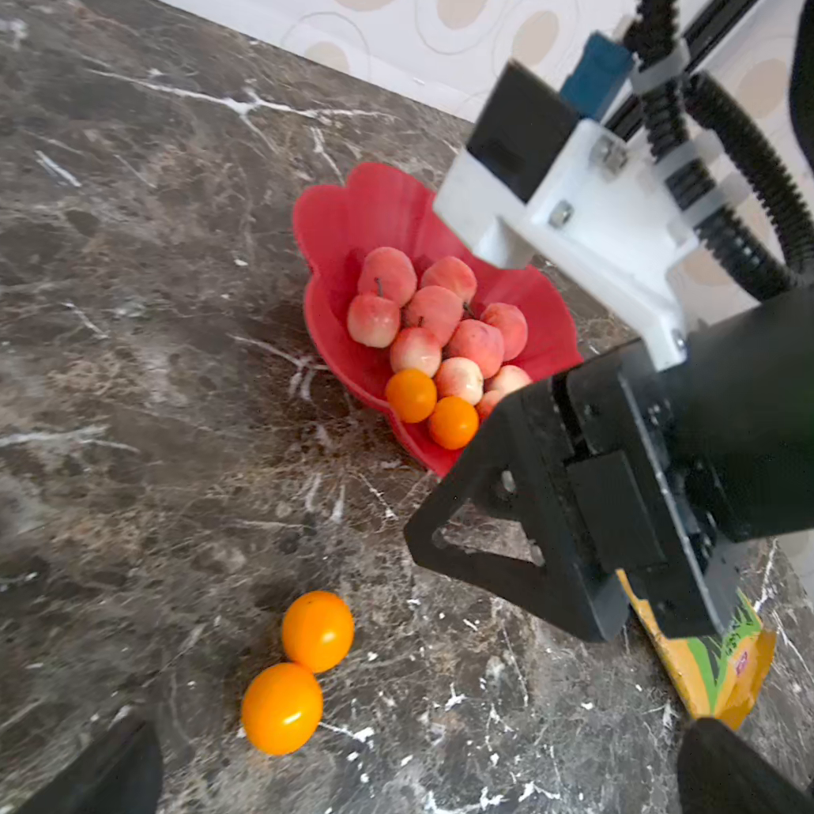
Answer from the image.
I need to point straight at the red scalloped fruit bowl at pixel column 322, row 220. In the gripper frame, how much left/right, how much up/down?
6.0 cm to the left, 5.6 cm up
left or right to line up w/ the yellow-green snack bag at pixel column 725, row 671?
right
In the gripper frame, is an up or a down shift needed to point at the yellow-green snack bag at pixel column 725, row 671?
down
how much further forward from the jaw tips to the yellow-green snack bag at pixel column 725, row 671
22.4 cm
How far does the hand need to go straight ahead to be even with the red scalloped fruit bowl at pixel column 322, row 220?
30.0 cm
